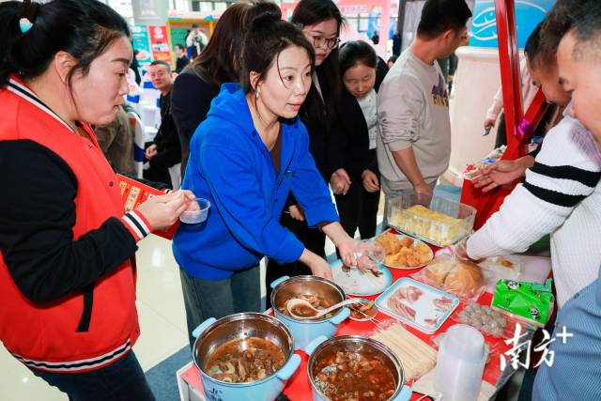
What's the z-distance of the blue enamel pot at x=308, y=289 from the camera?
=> 1.51 m
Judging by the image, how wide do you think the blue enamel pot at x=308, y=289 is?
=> 0.25 m
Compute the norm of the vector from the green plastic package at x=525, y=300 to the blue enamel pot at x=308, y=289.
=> 0.69 m
